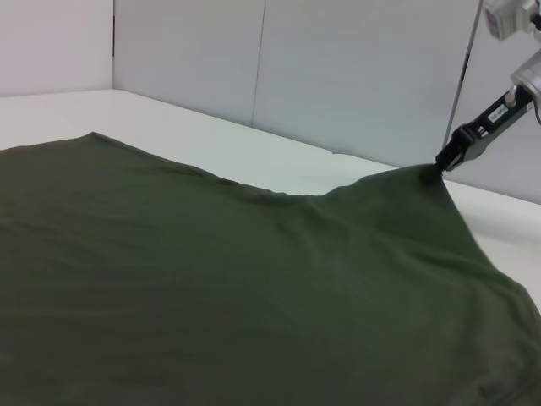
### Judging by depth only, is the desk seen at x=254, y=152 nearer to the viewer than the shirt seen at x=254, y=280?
No

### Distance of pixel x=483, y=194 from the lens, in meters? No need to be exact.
Roughly 0.78 meters

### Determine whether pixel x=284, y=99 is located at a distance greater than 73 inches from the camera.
No

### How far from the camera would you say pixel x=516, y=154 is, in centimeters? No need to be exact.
Roughly 77 centimeters

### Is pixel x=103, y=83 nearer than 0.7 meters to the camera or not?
No

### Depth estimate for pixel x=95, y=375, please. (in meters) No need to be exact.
Roughly 0.32 meters

